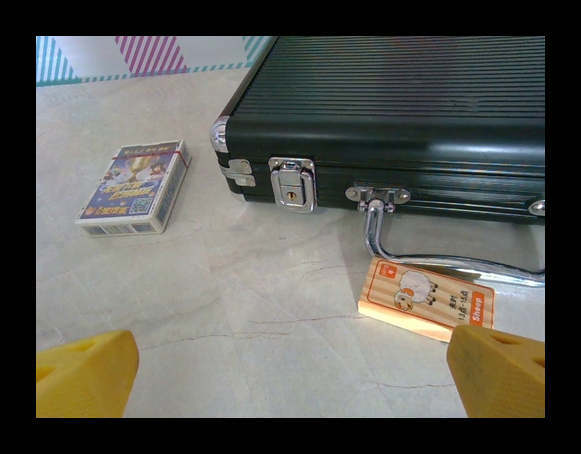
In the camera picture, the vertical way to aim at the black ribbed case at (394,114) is up.
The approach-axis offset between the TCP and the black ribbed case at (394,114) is 104 mm.
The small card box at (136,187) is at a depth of 231 mm.
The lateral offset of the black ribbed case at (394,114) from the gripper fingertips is 54 mm right.
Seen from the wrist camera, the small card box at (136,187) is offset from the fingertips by 114 mm left.
